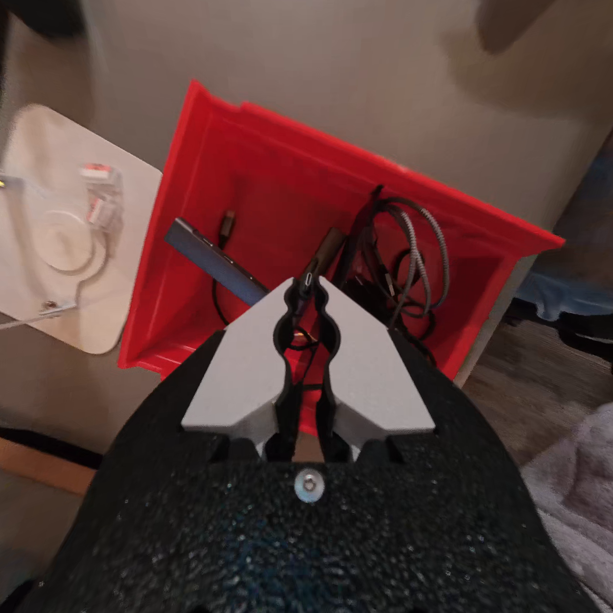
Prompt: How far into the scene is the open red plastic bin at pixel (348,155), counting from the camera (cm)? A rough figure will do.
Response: The camera is 18 centimeters from the open red plastic bin at pixel (348,155).

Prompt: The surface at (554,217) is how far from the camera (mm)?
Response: 279 millimeters from the camera.

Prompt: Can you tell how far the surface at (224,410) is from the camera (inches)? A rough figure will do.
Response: Estimated at 3 inches.

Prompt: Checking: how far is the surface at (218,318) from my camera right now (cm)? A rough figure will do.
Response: The surface at (218,318) sits about 30 centimeters away.

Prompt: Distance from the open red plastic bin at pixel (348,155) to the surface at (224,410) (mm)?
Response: Best guess: 180 millimeters.

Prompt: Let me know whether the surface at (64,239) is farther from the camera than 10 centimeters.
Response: yes

